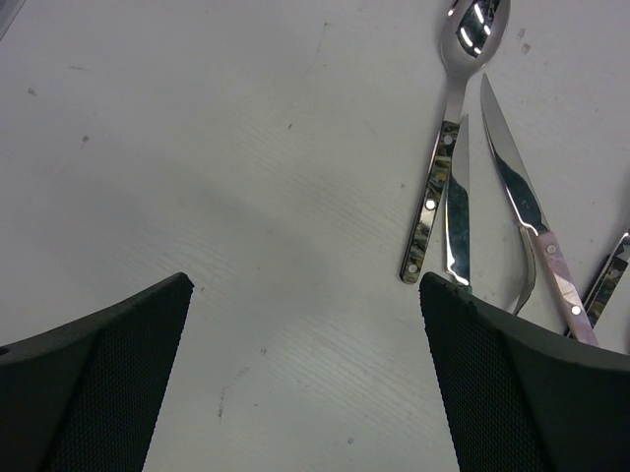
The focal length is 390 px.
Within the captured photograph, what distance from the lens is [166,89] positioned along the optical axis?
26.2 centimetres

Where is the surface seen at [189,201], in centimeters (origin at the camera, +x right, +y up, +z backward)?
(-9.1, 2.6, -26.6)

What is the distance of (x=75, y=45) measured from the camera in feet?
0.847

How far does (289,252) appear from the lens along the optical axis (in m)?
0.271

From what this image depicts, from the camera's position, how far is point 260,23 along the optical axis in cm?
26.3

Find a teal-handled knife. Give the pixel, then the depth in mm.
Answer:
(458, 217), 272 mm

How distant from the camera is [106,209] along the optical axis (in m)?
0.264

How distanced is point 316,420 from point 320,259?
0.387 feet

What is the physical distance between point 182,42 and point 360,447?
0.315 m

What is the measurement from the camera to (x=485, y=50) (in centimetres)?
25.4

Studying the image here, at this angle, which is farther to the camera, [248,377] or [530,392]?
[248,377]

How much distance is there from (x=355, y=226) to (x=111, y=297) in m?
0.178

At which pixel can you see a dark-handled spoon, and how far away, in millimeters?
(448, 147), 262 millimeters

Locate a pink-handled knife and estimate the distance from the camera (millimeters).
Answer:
(532, 217), 271 millimeters

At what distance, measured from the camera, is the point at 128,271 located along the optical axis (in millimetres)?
266

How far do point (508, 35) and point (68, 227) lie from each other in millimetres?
338

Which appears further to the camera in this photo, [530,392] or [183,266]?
[183,266]

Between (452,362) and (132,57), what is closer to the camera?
(452,362)

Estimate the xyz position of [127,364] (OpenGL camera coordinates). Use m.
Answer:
(-0.054, -0.035, -0.105)

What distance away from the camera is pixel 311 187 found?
0.883ft
